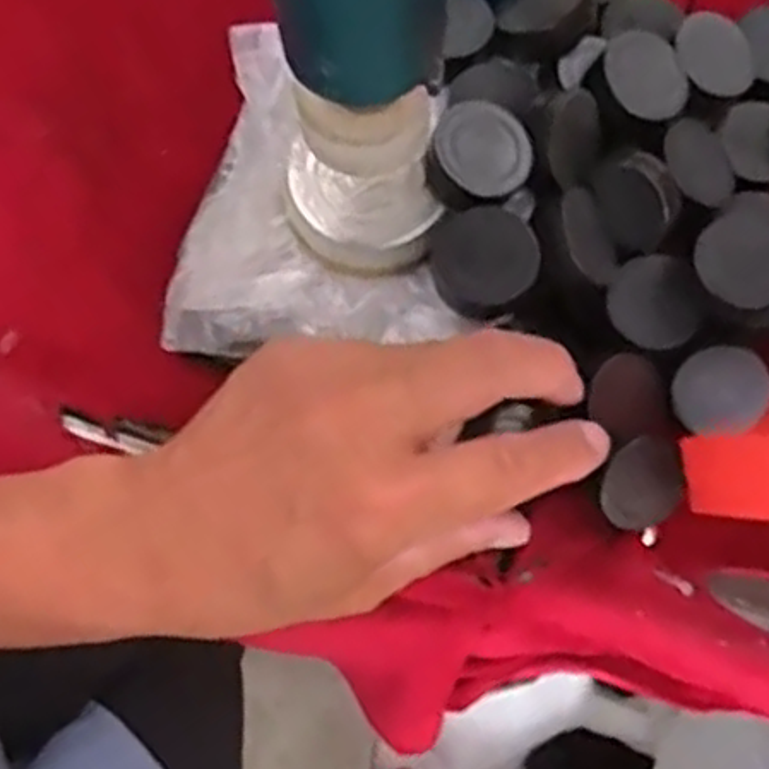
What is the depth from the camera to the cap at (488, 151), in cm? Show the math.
Edges: (430, 153), (533, 153)
Actual size across the line of sight ≈ 3.3 cm
Size in pixels = 533 - 430 = 103 px
Focal length ≈ 1010 px
Depth = focal length × actual size / size in pixels = 1010 × 3.3 / 103 = 32.4 cm
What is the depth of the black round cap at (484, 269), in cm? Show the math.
Edges: (484, 205), (484, 320)
Actual size across the line of sight ≈ 3.7 cm
Size in pixels = 320 - 205 = 115 px
Depth = focal length × actual size / size in pixels = 1010 × 3.7 / 115 = 32.5 cm
